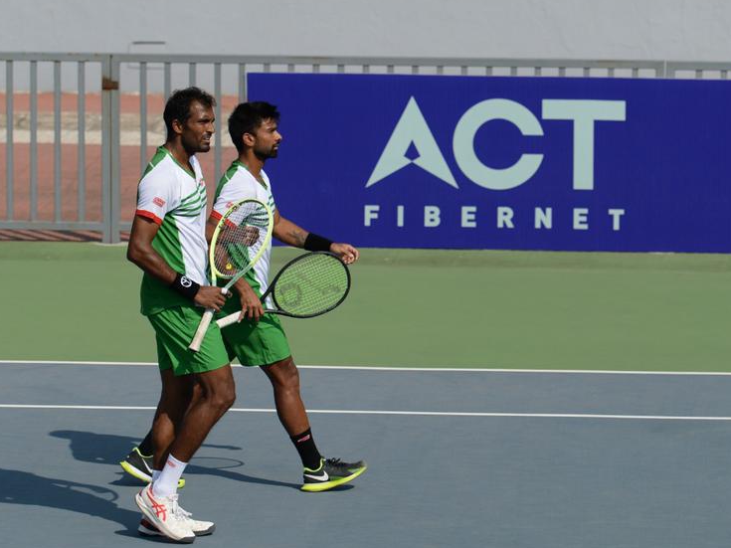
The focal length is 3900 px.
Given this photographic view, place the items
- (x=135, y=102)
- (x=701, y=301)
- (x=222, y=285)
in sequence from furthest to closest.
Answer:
(x=135, y=102)
(x=701, y=301)
(x=222, y=285)

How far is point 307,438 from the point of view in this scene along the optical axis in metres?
18.7

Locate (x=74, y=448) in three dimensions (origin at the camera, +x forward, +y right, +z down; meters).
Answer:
(20.59, -1.54, 0.92)

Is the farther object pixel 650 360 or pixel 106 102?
pixel 106 102

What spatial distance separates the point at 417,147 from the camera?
3460 cm

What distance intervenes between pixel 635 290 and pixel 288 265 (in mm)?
14077

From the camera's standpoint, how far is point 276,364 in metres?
18.7

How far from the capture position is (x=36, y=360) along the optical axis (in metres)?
25.8

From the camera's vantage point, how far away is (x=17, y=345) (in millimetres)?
26921

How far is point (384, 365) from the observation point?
84.2 feet

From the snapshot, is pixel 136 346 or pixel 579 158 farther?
pixel 579 158

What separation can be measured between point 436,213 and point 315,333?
6842mm

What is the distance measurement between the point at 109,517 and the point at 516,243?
17324 millimetres

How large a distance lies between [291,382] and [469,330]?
9.68 meters

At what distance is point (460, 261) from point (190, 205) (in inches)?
691

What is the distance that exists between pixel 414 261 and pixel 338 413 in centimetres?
1249

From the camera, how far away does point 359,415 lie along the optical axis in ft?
73.3

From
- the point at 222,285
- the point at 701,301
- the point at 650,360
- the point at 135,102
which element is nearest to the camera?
the point at 222,285

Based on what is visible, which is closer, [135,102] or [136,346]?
[136,346]

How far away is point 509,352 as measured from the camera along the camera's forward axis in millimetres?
26662

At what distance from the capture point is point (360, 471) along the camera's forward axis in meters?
19.0

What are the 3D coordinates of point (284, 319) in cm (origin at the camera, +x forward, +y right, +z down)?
(2829, -58, 33)

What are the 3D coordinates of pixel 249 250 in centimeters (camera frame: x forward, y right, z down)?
(1782, -53, -11)
